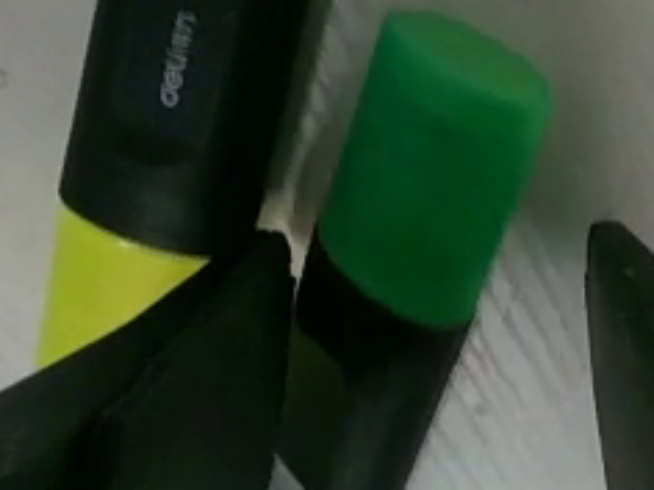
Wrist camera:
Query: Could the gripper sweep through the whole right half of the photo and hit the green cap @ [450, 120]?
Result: Yes
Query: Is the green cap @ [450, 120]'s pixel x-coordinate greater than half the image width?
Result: Yes
